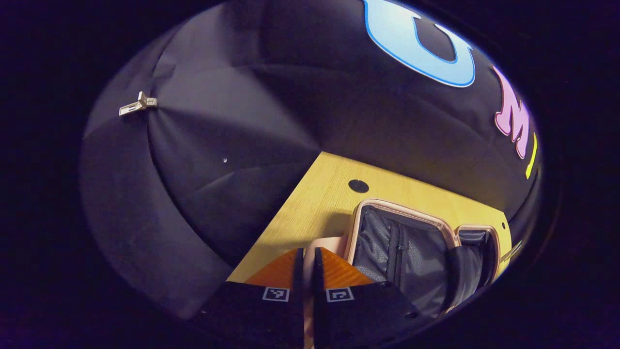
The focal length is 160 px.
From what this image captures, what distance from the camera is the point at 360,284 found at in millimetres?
78

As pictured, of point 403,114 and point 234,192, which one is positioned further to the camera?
point 234,192

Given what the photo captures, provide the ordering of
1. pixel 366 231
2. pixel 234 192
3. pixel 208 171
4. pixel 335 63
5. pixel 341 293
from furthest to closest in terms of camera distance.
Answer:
pixel 234 192 → pixel 208 171 → pixel 335 63 → pixel 366 231 → pixel 341 293

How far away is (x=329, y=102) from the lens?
34.2 centimetres

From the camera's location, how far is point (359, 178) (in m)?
0.424

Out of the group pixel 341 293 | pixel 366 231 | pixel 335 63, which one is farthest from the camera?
pixel 335 63

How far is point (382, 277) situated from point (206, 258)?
0.442m

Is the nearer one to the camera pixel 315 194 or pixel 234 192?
pixel 315 194

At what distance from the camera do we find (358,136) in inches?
15.95

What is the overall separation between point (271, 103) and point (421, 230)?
466 mm

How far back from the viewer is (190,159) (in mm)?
302

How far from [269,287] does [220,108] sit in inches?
15.67

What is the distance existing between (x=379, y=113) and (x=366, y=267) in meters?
0.359

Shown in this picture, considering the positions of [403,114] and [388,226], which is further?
[403,114]

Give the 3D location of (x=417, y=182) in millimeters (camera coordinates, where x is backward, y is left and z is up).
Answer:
(-432, -367, -20)

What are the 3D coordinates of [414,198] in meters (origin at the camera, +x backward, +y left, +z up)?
(-0.370, -0.306, -0.069)

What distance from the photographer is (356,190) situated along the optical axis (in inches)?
14.97

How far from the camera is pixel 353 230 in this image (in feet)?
0.629

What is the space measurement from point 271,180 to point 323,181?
0.566ft

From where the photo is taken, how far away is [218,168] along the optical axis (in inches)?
14.91

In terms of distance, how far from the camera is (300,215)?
296 mm

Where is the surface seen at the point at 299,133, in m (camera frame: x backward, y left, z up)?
(-0.440, 0.027, 0.149)

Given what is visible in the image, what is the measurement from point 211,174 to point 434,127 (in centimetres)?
60.6
